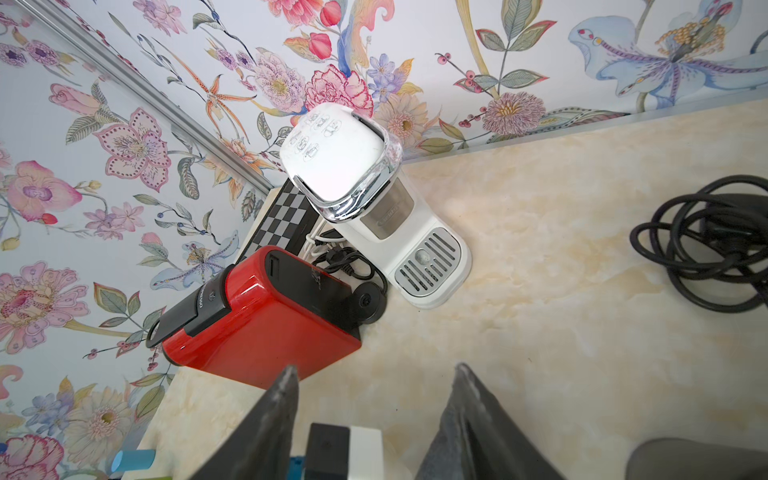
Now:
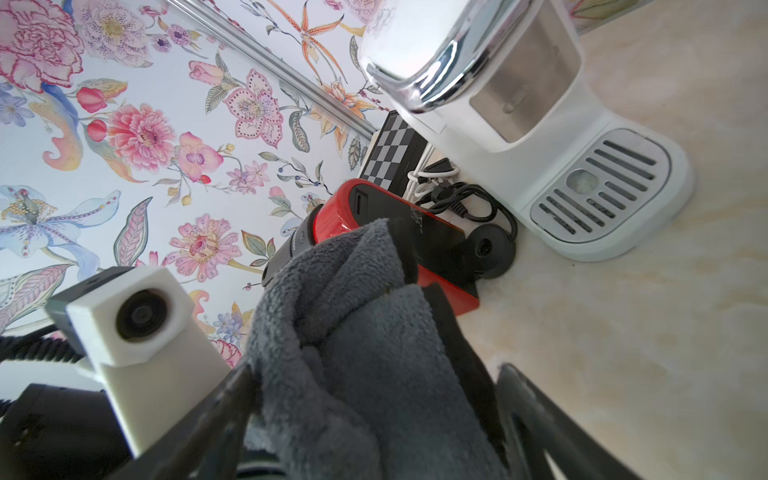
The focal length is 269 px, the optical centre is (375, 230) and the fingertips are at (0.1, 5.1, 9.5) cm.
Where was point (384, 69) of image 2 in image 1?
[310, 188]
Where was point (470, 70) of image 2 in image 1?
[362, 207]
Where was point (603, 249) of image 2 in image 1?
[433, 300]
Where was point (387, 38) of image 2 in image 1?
[312, 165]
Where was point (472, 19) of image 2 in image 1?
[364, 185]
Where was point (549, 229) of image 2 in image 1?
[405, 287]
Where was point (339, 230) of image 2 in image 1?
[257, 291]
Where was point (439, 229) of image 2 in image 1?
[332, 285]
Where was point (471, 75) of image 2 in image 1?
[363, 209]
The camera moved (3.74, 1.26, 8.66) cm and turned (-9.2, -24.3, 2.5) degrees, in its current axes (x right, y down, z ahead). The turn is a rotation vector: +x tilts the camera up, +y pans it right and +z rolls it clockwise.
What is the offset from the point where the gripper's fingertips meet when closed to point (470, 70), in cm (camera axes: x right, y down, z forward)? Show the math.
Same point in image 1: (362, 207)
Lens distortion: small, but non-square pixels can throw off triangulation
Depth ≈ 11.9 cm
Right of the camera ≈ 4.2 cm
Down from the camera ≈ -6.6 cm
Offset = (right, down, depth) − fingertips = (4.2, -6.6, 11.9) − (0.1, 5.1, 9.5) = (4.1, -11.7, 2.4) cm
Between the fingers? no
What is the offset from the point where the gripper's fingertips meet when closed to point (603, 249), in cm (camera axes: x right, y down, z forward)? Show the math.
Same point in image 1: (433, 300)
Lens distortion: small
With the camera's turn undone = (433, 300) rotated by (9.2, 24.3, -2.5) degrees = (572, 259)
Disparity in x = 572 − 603 = -31 px
Pixels from centre = 572 − 375 = 197 px
Depth = (focal length × move right − pixels from centre × move ahead) ÷ disparity = (269 × 3.74 − 197 × 8.66) ÷ (-31) = (1006.06 − 1706.02) ÷ (-31) = -699.96 ÷ (-31) = 22.6 cm
Right of the camera ≈ 19.3 cm
Down from the camera ≈ 1.5 cm
Offset = (right, down, depth) − fingertips = (19.3, 1.5, 22.6) − (0.1, 5.1, 9.5) = (19.2, -3.6, 13.1) cm
Between the fingers? no
